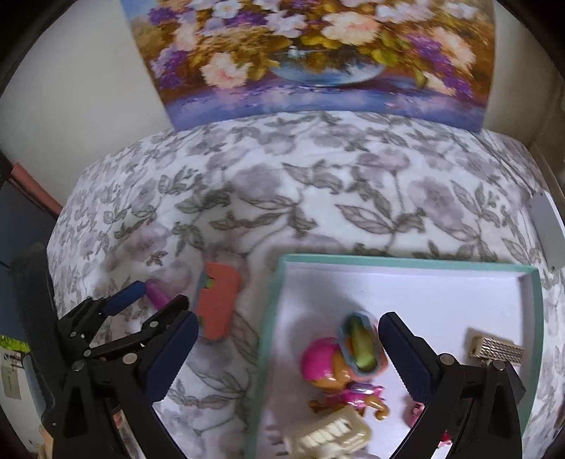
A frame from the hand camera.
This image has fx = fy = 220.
### Point (217,167): less than 500 mm from camera? Return a boolean.
True

### Point (226,205): less than 400 mm from camera? Return a boolean.
True

### Point (227,97): less than 600 mm from camera? Return a boolean.
True

